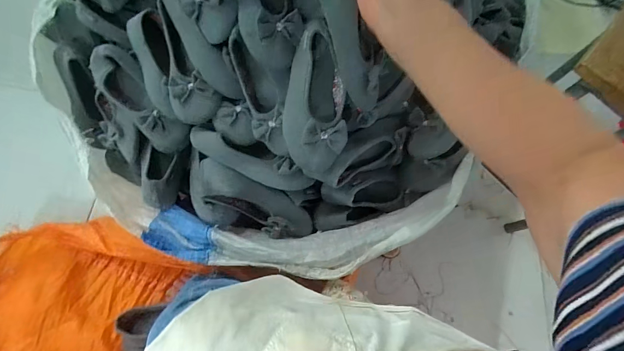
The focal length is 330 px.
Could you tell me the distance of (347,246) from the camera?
0.605 m

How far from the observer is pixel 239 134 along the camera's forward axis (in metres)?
0.605

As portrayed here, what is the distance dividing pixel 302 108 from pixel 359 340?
34.2 cm

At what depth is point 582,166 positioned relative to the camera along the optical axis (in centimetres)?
25.5

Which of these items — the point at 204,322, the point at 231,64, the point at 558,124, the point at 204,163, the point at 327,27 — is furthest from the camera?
the point at 204,163

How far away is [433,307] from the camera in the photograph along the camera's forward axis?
863 mm

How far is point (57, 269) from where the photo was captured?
77.3cm

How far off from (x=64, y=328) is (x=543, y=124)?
0.935 m

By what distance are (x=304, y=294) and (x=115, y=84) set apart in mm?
539

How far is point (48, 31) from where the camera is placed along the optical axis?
736 mm

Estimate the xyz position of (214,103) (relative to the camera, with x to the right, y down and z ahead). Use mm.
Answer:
(-174, -130, 596)

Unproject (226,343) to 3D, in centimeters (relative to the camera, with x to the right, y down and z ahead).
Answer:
(-9.4, 18.4, 36.6)

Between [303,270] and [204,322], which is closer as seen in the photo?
[204,322]

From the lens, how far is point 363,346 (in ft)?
1.299

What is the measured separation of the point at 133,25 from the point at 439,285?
0.926m

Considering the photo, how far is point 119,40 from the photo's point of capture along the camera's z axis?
744 millimetres

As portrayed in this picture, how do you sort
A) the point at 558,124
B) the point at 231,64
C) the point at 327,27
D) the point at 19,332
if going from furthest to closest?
the point at 19,332
the point at 231,64
the point at 327,27
the point at 558,124

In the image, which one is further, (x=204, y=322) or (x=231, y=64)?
(x=231, y=64)

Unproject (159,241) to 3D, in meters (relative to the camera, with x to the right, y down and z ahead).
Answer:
(-0.296, 0.129, 0.645)

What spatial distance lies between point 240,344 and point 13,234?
0.684 metres

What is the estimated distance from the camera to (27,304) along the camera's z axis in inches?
28.56

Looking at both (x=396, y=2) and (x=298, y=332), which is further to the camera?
(x=298, y=332)

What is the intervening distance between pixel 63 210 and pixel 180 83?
51.9 cm
